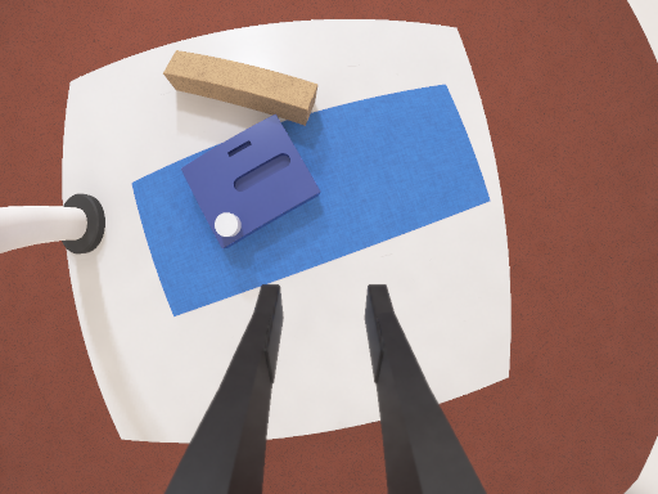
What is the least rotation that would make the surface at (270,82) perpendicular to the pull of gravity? 0°
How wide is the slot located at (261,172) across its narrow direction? 0.019 m
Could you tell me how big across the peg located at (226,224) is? 0.027 m
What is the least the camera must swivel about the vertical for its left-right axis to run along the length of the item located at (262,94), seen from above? 19°
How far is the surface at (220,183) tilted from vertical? 90°
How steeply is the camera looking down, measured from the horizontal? 83°
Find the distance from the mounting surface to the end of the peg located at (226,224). 0.022 m
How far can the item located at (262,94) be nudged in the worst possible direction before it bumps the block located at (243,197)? 0.009 m
